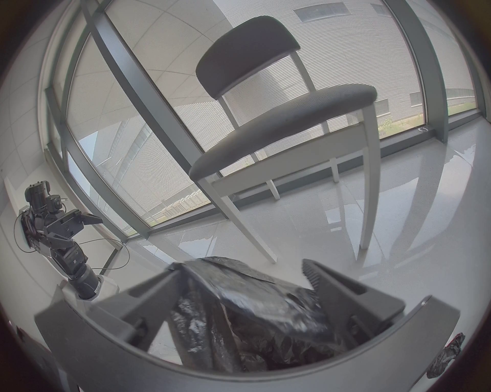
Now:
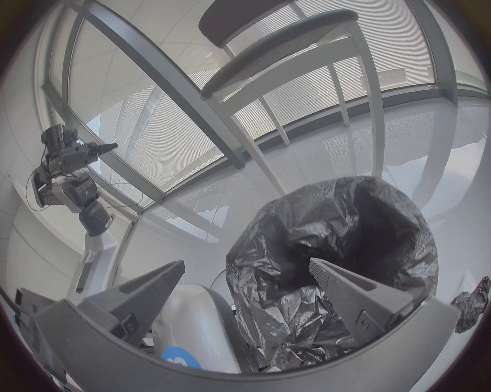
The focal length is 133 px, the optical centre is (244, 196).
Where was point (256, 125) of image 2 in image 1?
hidden
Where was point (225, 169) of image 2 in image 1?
[214, 216]
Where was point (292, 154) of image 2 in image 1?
[281, 211]
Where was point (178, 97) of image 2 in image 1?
[170, 144]
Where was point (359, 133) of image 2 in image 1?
[347, 188]
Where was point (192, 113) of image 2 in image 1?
[184, 163]
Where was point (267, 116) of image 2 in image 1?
hidden
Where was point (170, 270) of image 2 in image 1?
on the gripper
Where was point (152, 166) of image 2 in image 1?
[140, 200]
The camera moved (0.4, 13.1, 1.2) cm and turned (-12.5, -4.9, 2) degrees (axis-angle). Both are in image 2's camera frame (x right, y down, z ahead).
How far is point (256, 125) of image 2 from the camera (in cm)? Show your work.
Same point in image 1: hidden, so can't triangulate
Depth: about 75.1 cm
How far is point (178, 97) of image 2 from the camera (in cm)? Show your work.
Same point in image 1: (170, 144)
Lens distortion: too large to triangulate
Depth: about 51.8 cm
